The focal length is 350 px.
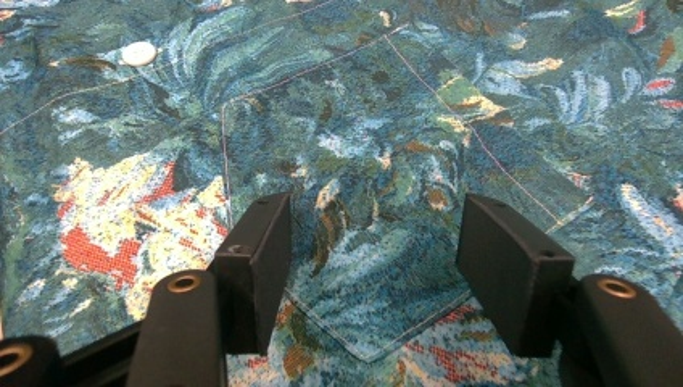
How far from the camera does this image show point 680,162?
16.8cm

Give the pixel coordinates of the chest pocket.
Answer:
(387, 194)

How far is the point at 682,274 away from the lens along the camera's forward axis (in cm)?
14.3

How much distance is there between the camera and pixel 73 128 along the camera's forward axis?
0.582ft
